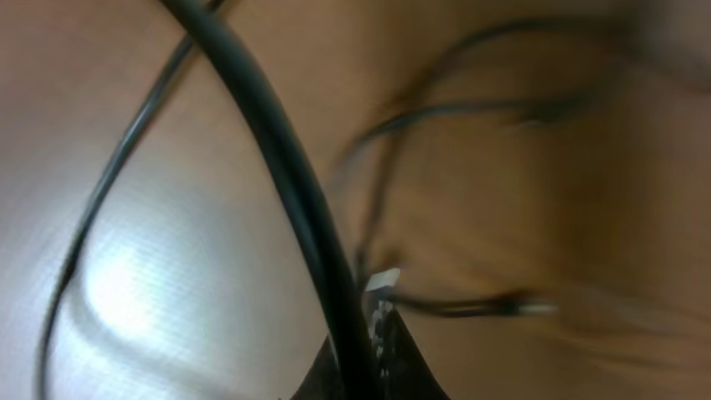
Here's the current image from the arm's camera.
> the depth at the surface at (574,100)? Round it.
26 centimetres.
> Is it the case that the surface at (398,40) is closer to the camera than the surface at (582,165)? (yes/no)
Yes.
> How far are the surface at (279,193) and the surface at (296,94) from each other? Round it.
6 centimetres.
